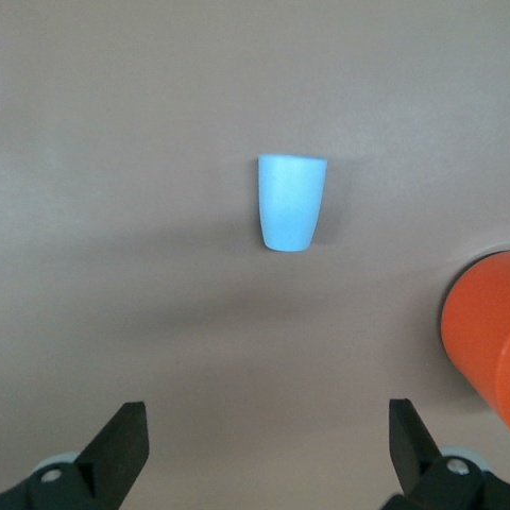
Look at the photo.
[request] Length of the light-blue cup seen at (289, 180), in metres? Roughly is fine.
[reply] 0.11 metres
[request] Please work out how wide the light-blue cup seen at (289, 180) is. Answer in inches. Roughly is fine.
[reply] 3 inches
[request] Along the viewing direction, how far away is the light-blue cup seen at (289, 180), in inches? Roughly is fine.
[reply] 17 inches
